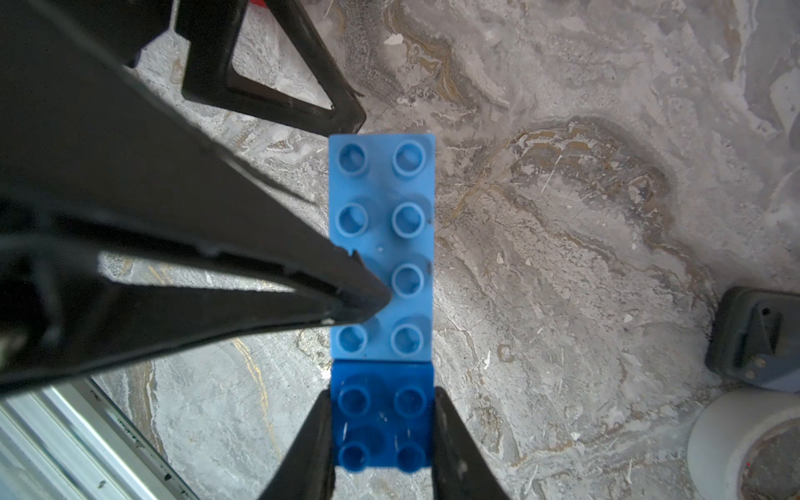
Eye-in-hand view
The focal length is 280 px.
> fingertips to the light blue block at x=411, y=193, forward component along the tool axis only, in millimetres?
21 millimetres
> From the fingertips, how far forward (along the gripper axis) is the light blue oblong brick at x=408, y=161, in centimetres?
2.6 centimetres
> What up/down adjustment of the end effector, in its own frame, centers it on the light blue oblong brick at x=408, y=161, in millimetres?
71 millimetres up
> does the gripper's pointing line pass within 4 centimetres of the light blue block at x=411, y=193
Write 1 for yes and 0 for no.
0
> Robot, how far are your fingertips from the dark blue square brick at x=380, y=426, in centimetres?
1.1 centimetres
